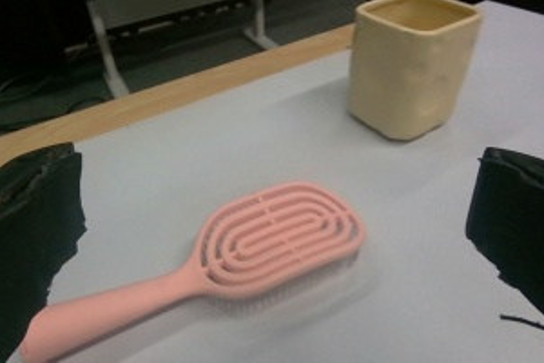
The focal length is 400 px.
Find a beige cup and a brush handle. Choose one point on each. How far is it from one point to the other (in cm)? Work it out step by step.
Beige cup: at (405, 82), depth ≈ 32.7 cm
Brush handle: at (73, 322), depth ≈ 22.8 cm
Offset across the image ≈ 28.2 cm
Depth offset = 32.7 − 22.8 = 9.9 cm
Total distance = √(offset across the image² + depth offset²) = √(28.2² + 9.9²) = 29.9 cm
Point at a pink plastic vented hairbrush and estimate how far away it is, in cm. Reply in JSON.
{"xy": [289, 229], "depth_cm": 26.4}
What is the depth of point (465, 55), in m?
0.332
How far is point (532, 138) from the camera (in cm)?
36.1
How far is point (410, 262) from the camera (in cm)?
27.1
